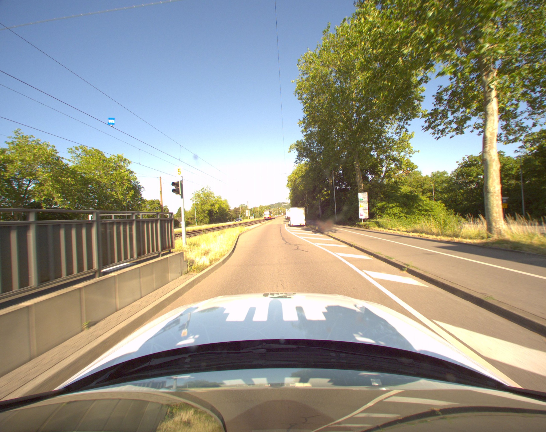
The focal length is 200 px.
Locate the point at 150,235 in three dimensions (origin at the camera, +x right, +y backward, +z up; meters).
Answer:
(-2.55, -4.14, -0.41)

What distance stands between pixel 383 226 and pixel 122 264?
15.9m

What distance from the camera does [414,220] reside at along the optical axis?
52.5 ft

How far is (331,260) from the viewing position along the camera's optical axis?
22.2 ft

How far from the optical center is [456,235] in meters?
8.91

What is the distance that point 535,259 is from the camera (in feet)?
16.6

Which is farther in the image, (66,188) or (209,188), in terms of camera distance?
(209,188)

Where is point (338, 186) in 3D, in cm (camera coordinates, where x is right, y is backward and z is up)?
(1071, -3535, 482)

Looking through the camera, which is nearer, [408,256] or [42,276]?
[42,276]

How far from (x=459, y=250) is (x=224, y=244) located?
28.4 ft

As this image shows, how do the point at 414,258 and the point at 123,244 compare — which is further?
the point at 414,258

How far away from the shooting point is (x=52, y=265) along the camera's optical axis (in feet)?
7.79

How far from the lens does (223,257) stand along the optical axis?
22.8 feet

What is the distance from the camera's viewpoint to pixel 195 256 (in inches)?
280

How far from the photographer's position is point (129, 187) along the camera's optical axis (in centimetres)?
3470

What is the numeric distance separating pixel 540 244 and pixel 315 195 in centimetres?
3166

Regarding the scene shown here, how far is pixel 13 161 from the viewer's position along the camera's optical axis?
21.1 meters

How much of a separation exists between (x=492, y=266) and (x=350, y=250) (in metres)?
4.24

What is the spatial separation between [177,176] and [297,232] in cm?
1137

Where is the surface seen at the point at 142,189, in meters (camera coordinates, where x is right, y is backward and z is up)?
(-23.87, -36.44, 4.49)

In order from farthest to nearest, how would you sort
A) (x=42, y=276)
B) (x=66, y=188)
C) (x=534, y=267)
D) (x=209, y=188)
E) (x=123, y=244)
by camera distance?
(x=209, y=188)
(x=66, y=188)
(x=534, y=267)
(x=123, y=244)
(x=42, y=276)

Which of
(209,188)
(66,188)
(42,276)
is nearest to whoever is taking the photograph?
(42,276)

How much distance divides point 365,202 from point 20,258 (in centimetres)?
1909
